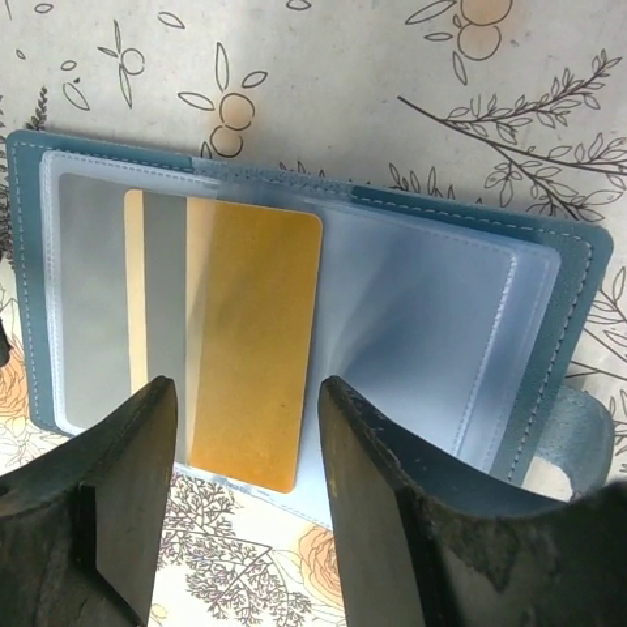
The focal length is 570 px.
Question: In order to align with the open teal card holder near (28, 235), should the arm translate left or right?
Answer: left

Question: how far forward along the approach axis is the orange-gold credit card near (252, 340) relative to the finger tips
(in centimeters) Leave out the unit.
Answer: 1.2

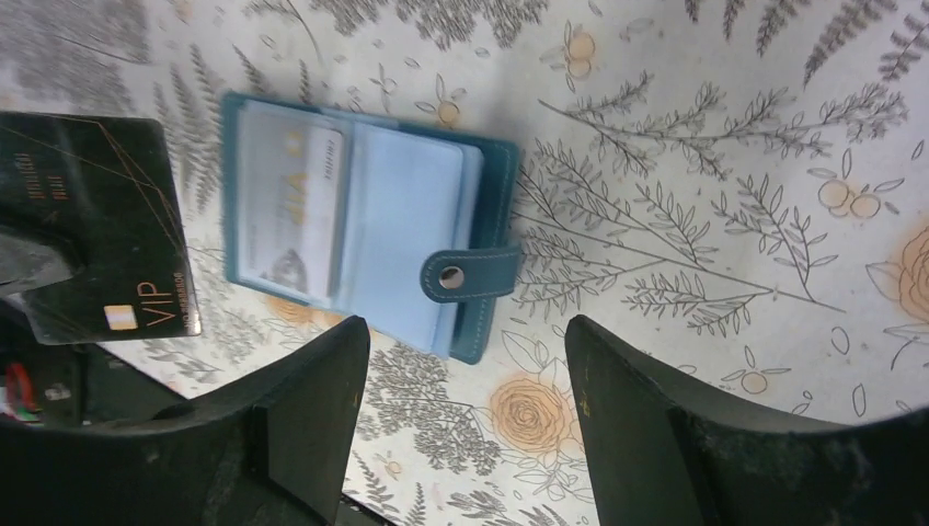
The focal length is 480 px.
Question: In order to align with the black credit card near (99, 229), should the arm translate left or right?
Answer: left

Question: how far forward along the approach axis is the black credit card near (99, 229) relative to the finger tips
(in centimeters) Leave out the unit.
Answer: 2.9

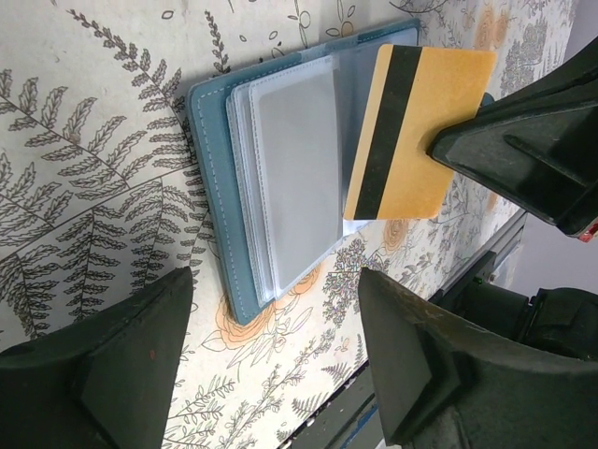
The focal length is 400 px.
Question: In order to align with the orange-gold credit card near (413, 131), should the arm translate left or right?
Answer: right

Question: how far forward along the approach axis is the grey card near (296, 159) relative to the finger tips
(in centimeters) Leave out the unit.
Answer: 4.6

